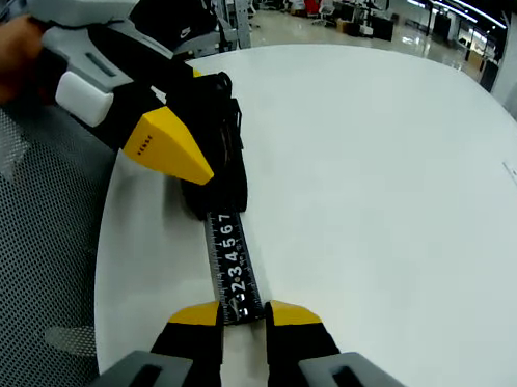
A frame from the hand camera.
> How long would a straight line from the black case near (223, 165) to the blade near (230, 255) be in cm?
5.7
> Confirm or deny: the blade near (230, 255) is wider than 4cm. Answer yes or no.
No
